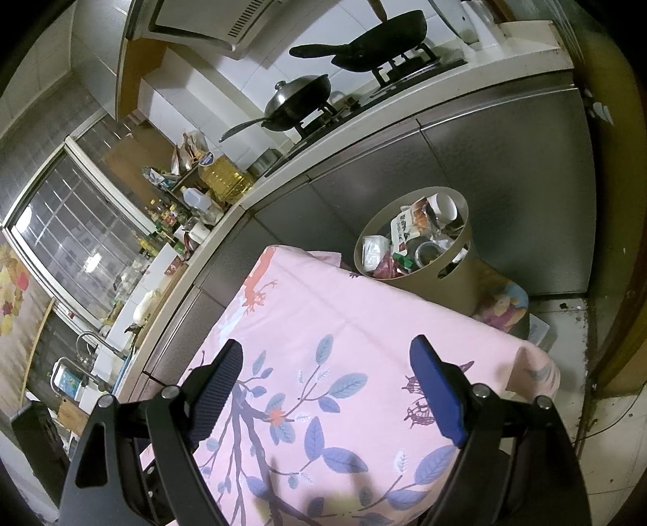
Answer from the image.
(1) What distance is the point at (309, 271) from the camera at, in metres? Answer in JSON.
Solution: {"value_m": 0.427}
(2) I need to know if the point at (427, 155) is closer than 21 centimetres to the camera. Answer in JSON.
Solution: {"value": false}
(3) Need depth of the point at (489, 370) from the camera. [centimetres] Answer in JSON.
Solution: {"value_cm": 16.4}
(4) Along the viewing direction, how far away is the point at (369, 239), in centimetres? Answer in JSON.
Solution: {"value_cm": 41.3}
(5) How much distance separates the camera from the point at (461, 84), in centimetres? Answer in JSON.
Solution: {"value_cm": 28.4}
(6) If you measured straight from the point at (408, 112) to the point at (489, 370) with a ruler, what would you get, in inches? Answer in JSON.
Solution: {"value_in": 18.0}
